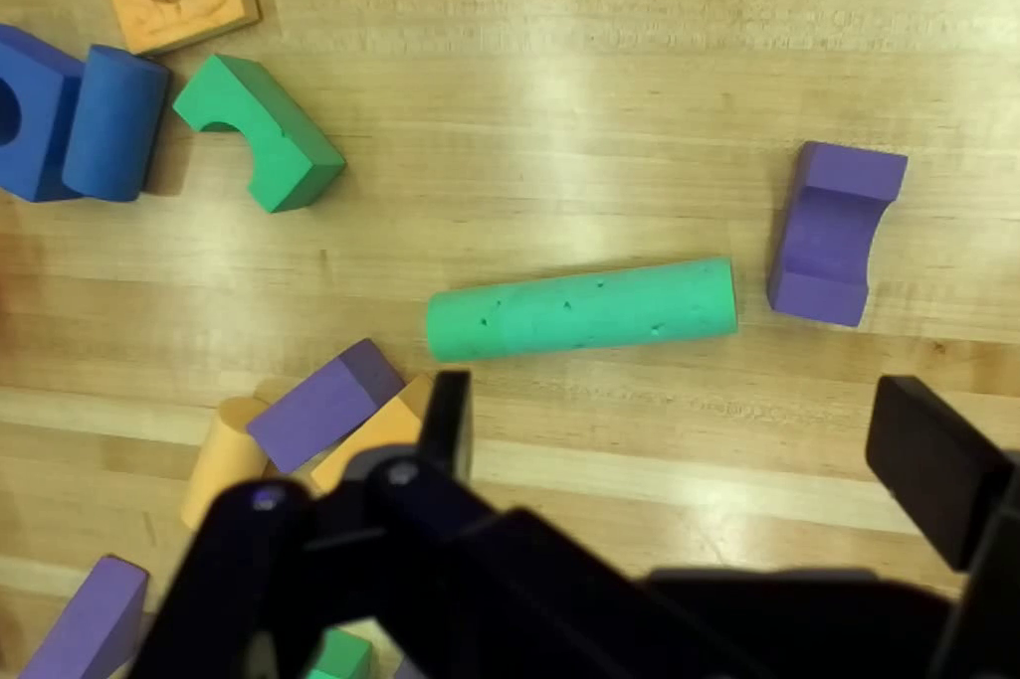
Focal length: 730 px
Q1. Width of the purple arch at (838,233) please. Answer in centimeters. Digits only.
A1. 4.1

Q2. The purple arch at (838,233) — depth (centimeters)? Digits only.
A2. 33.0

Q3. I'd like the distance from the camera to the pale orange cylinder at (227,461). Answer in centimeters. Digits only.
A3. 42.1

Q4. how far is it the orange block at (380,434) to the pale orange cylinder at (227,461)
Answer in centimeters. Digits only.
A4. 10.1

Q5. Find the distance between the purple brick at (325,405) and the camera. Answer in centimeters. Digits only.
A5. 39.6

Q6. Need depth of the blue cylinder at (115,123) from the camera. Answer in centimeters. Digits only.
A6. 39.3

